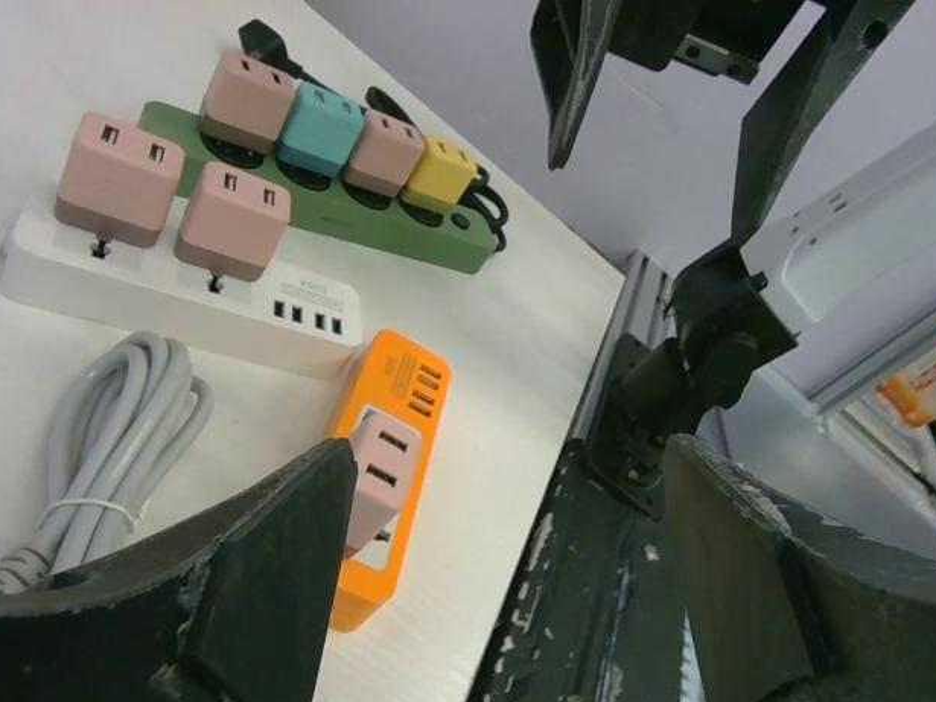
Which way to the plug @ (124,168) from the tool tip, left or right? left
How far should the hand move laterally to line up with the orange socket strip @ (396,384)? left by 6.1 cm
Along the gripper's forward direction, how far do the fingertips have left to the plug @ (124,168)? 15.7 cm
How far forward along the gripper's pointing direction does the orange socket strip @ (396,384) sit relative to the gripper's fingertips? 13.4 cm
